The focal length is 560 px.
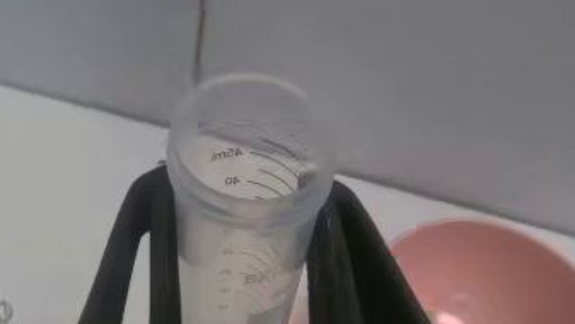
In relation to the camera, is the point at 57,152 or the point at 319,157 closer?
the point at 319,157

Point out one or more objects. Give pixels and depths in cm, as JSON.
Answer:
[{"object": "red-pigment test tube", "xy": [249, 243], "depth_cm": 11.0}]

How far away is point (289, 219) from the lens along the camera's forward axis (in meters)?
0.107

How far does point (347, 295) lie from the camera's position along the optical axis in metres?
0.092

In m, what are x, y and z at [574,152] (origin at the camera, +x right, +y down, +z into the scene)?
(0.189, -0.005, 0.408)

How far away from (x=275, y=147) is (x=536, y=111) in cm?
30.6

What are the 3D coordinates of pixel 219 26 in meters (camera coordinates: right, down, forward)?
(-0.046, -0.090, 0.377)

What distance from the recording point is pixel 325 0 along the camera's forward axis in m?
0.347

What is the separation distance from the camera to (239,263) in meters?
0.114

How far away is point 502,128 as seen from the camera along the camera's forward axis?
0.403 m

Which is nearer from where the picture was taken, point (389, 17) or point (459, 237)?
point (389, 17)

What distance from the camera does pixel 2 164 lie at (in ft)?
1.361

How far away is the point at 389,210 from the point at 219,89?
13.83 inches

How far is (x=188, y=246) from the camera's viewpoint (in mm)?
116

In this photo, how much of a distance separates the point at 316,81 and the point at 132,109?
162 millimetres

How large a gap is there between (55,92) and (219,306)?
1.285 feet

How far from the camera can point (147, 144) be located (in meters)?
0.451

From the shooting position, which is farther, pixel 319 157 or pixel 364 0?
pixel 364 0
